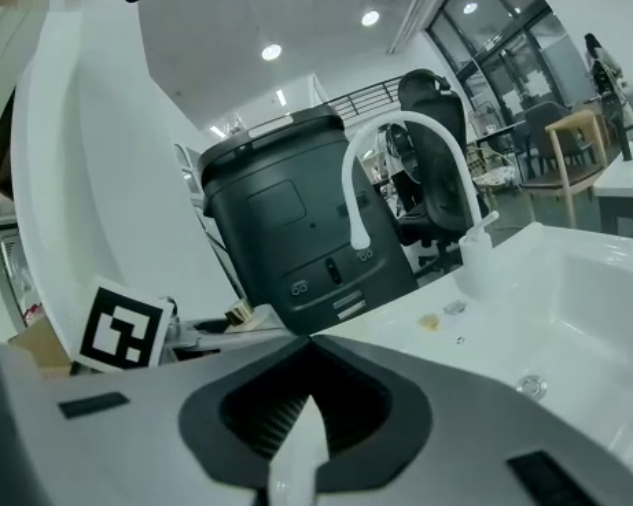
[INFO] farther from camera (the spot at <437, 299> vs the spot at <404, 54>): the spot at <404, 54>
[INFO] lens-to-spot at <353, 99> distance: 5.17 meters
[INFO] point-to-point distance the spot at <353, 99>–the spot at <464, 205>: 6.13 meters
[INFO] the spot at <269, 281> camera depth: 0.62 meters
